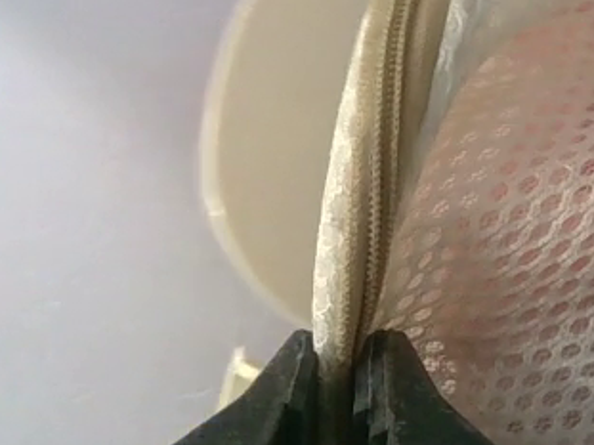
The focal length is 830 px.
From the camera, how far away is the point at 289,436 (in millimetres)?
101

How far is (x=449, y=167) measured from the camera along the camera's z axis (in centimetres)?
16.5

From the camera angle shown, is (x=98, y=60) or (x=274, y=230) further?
(x=98, y=60)

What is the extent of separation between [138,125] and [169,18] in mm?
88

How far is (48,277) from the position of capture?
71.0 cm

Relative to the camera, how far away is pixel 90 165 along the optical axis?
0.69 m

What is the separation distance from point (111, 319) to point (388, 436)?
2.134 ft

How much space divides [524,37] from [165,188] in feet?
1.81

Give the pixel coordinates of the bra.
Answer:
(573, 90)

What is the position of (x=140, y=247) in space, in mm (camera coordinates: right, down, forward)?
(-128, 21, 708)

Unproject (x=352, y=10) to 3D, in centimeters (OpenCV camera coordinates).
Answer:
(2.7, -9.8, 38.6)

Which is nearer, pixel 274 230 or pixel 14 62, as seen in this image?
pixel 274 230

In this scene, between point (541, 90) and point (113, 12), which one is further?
point (113, 12)

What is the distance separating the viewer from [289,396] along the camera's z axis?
10.9cm

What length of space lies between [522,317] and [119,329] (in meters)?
0.60

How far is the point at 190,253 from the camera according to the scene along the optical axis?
2.336 feet

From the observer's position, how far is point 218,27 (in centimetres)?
66.6

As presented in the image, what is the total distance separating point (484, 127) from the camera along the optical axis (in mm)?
166
